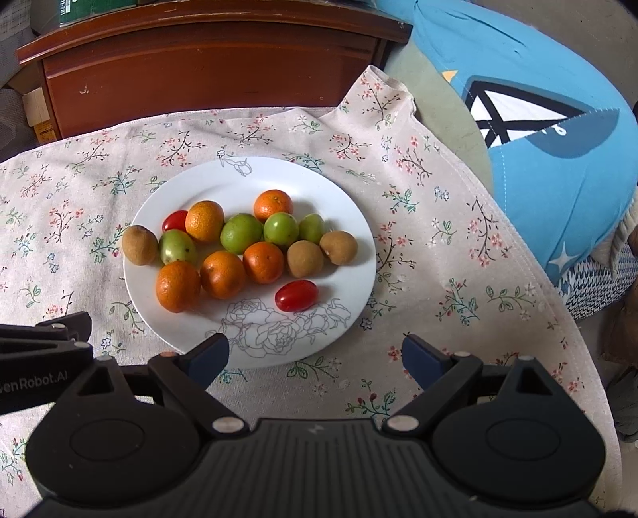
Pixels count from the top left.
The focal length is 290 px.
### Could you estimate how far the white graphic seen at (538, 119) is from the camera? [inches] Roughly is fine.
It's roughly 6 in from the lens.

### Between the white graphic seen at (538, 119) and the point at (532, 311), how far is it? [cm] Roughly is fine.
Approximately 14 cm.

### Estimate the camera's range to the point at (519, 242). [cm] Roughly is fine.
18 cm, roughly.

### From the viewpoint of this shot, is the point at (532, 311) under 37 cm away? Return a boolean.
true

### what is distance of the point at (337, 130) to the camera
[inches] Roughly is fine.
Its depth is about 14 in.

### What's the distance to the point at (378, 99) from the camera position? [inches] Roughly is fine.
Looks like 12 in.

